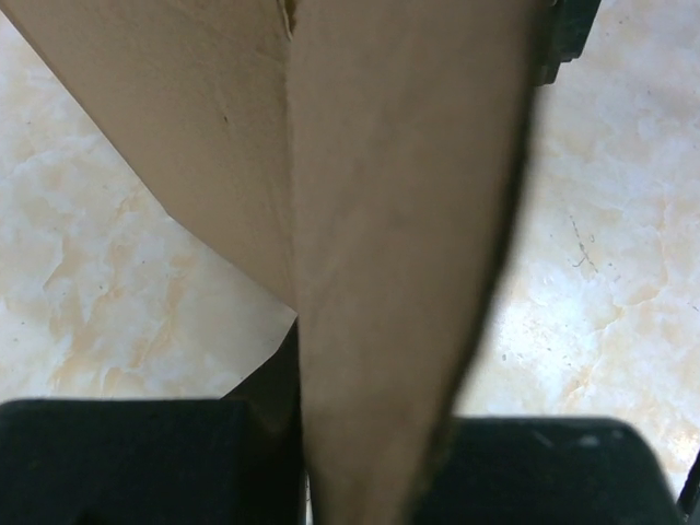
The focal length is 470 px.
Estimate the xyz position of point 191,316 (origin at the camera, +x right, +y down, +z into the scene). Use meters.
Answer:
(-0.077, 0.026, 0.225)

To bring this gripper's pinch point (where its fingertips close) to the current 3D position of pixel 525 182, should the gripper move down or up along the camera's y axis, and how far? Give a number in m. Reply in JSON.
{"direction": "up", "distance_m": 0.063}

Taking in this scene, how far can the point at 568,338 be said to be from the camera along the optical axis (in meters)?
0.243

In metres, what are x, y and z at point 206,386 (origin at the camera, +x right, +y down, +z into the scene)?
(-0.068, 0.058, 0.218)

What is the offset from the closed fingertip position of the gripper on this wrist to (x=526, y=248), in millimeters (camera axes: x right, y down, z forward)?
(102, -26, 103)

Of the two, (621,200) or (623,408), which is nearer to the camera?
(623,408)

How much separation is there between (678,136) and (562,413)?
17.2 centimetres

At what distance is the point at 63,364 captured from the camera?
0.213 m

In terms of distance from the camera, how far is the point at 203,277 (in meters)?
0.230

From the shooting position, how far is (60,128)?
0.239 metres

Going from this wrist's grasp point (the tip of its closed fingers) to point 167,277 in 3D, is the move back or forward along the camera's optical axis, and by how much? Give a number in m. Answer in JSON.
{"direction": "forward", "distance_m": 0.079}

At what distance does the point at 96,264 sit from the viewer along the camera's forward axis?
0.225 meters

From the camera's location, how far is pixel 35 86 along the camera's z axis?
243 mm

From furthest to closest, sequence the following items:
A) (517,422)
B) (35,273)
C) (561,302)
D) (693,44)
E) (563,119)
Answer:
1. (693,44)
2. (563,119)
3. (561,302)
4. (35,273)
5. (517,422)

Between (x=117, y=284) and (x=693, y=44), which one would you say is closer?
(x=117, y=284)

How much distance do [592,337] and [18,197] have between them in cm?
29.9

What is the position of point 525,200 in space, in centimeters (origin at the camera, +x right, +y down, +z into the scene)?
(9.3, -3.3, 25.8)

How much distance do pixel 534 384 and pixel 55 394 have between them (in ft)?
0.748

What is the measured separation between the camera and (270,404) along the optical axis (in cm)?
7.7

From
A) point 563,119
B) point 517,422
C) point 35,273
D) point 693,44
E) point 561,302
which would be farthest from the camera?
point 693,44

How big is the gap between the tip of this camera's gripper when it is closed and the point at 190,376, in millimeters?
101

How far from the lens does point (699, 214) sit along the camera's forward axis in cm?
26.7

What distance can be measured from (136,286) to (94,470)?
214 mm

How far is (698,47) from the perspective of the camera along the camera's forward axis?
0.293 m

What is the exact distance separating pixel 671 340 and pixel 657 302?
20mm

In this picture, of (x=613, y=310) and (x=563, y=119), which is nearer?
(x=613, y=310)

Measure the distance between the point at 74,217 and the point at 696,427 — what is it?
324 mm
